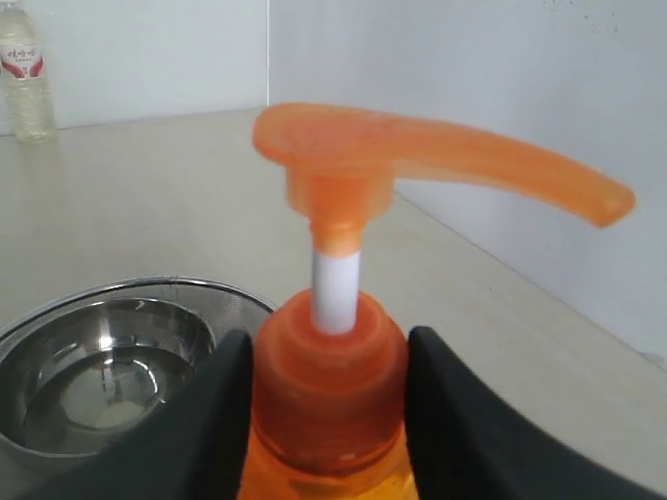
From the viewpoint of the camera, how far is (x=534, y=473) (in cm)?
6.5

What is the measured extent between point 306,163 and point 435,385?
4.5 cm

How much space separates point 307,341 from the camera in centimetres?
10.0

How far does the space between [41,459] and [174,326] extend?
0.122m

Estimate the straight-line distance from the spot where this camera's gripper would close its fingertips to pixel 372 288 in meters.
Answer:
0.433

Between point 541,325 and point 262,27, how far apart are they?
29.98 inches

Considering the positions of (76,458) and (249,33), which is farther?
(249,33)

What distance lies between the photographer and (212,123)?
3.287ft

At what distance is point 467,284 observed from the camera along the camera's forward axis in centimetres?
56.9

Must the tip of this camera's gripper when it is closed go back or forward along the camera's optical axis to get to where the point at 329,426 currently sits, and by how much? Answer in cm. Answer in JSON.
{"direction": "back", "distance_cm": 2.4}

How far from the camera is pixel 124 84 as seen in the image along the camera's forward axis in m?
0.903

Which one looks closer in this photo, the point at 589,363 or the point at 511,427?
the point at 511,427

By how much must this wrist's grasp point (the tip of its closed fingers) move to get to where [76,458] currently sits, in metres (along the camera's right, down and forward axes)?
(-0.134, 0.090, 0.154)

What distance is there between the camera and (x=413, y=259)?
0.607 meters

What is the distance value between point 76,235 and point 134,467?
0.599 metres

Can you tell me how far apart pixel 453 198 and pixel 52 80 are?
2.179 feet

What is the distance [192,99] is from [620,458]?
2.874 ft

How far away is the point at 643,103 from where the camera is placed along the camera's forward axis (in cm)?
43.8

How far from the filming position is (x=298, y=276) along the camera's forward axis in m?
0.559

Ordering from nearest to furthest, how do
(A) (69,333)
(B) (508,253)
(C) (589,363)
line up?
(A) (69,333) < (C) (589,363) < (B) (508,253)

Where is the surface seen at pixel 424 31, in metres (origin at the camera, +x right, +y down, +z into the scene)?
(0.115, -0.246, 0.643)

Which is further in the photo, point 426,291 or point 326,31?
point 326,31

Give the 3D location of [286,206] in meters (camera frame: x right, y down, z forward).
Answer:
(-0.064, -0.031, 0.705)

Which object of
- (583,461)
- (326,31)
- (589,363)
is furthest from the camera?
(326,31)

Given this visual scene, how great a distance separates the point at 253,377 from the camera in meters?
0.105

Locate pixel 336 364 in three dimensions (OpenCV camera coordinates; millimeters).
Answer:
(1, 26, 97)

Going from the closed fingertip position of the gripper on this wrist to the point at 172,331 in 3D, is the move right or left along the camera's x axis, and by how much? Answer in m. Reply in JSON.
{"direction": "left", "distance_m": 0.118}
